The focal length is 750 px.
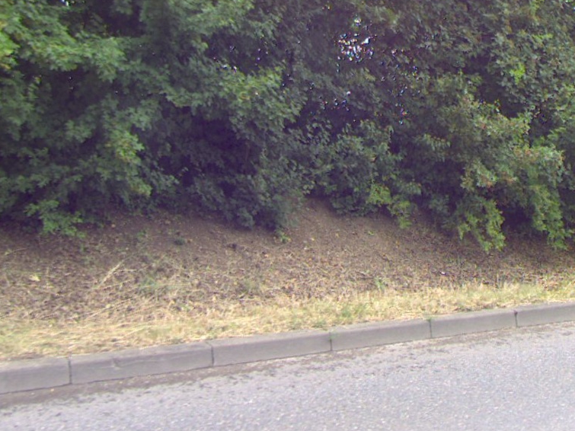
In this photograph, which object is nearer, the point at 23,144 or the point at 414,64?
the point at 23,144

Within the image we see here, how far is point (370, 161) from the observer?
8.85 m

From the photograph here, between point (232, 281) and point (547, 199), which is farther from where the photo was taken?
point (547, 199)

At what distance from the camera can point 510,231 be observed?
32.4 ft

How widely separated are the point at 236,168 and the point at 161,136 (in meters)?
0.92

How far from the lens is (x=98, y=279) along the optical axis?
22.3 feet

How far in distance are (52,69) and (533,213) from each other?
5709 mm

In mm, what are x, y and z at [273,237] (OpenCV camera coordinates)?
(-158, 228, 8246)

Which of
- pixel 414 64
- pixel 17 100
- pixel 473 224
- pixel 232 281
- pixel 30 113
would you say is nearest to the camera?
pixel 17 100

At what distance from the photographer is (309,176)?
29.1 ft

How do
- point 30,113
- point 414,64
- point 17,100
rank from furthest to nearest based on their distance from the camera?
point 414,64
point 30,113
point 17,100

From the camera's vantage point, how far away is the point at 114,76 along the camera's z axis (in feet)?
21.3

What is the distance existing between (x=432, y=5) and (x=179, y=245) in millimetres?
4254

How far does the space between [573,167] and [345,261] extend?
3953 mm

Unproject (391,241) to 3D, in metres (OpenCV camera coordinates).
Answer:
(1.24, 0.29, 8.92)

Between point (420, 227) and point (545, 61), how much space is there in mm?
2758

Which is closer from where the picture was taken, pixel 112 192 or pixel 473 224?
pixel 112 192

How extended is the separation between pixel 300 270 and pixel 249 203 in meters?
1.04

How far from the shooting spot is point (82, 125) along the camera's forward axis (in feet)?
21.6

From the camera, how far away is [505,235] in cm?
980

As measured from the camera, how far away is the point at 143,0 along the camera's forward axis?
6.16 m

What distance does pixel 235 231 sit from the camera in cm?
809

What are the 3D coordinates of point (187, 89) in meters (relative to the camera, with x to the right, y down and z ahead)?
(-0.88, -1.06, 6.51)
